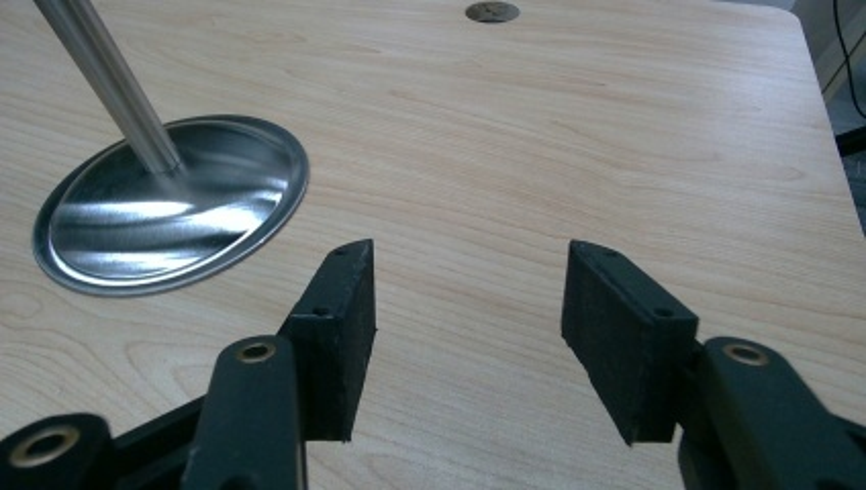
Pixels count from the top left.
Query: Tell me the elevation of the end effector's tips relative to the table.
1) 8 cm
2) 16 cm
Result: 1
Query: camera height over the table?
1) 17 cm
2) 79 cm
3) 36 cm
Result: 1
